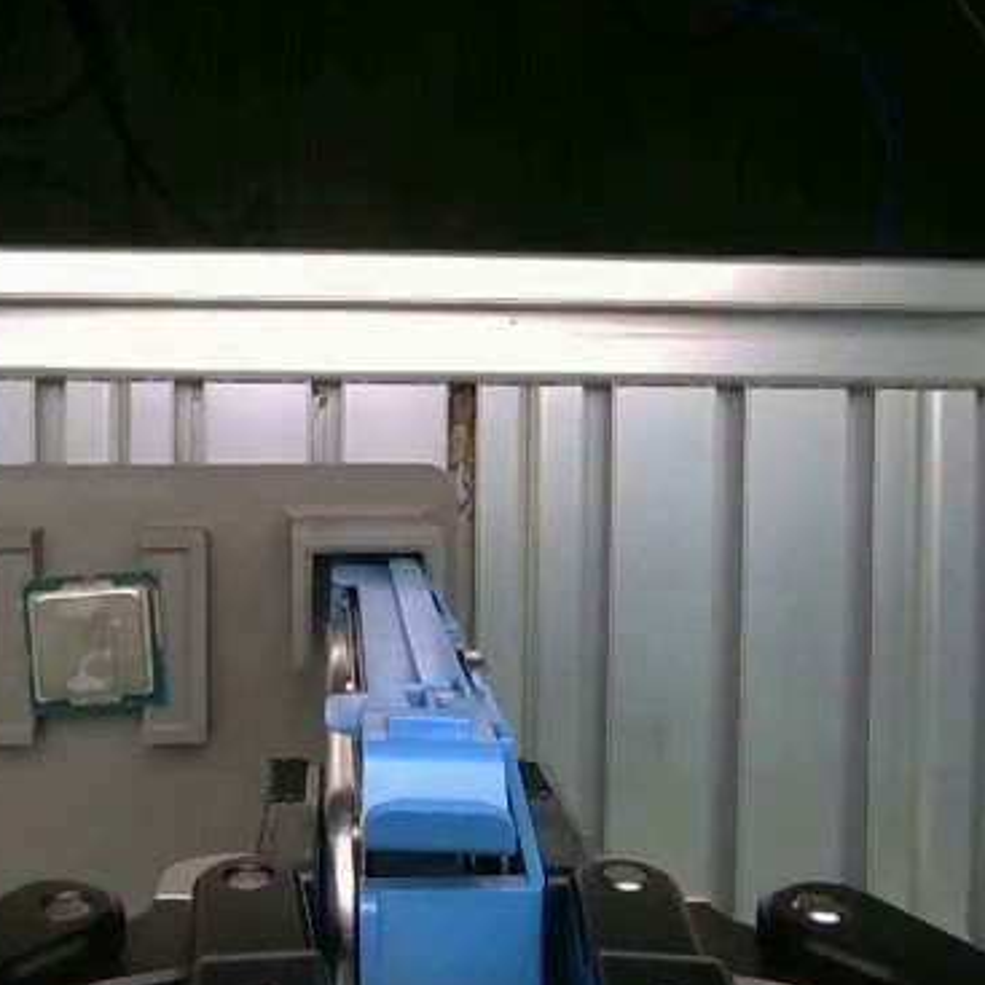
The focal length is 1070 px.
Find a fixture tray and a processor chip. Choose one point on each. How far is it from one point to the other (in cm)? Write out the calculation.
Fixture tray: at (242, 511), depth ≈ 30.2 cm
Processor chip: at (92, 648), depth ≈ 28.8 cm
Gap across the image ≈ 5.3 cm
Depth gap = 30.2 - 28.8 = 1.4 cm
Straight-line distance = sqrt(gap across the image^2 + depth gap^2) = sqrt(5.3^2 + 1.4^2) = 5.5 cm
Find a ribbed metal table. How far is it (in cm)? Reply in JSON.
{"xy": [830, 621], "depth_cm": 31.7}
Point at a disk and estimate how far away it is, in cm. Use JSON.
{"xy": [428, 793], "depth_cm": 12.4}
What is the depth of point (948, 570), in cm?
31.8
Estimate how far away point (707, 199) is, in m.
1.166
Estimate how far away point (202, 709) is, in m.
0.292
